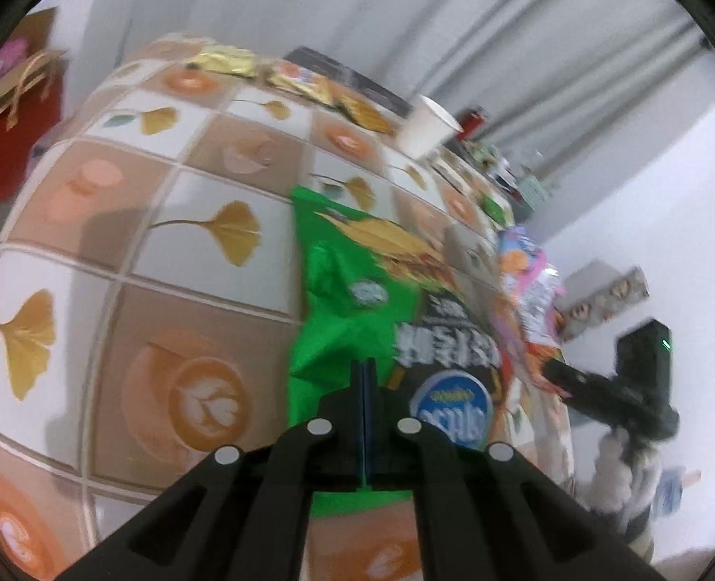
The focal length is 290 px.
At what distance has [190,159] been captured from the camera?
172 mm

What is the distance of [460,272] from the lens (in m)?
0.301

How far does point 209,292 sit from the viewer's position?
0.459 ft

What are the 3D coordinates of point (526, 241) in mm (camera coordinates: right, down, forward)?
(187, -56, 282)

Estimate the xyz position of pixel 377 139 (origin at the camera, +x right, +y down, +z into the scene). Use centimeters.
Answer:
(2.7, -20.7, 36.1)

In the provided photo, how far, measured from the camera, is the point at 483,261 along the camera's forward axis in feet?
1.170

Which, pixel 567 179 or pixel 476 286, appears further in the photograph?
pixel 567 179

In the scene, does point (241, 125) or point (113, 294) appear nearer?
point (113, 294)

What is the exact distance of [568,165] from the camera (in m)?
1.146

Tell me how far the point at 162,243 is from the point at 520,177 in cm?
142.0

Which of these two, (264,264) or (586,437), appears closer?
(264,264)

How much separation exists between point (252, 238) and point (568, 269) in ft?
6.292

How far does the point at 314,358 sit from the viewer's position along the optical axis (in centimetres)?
13.4

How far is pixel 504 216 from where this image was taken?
0.488 metres

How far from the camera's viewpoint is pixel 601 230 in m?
1.149

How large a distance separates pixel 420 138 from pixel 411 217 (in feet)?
0.510

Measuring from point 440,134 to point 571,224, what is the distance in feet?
4.016
